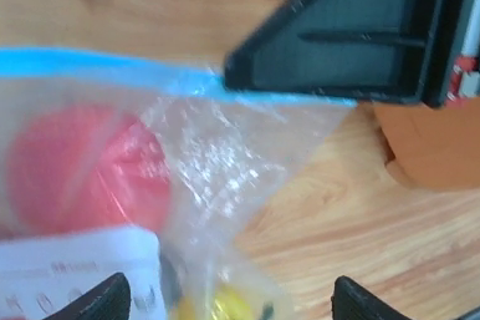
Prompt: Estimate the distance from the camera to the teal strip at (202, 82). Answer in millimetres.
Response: 200

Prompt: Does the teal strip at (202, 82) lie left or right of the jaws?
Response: left

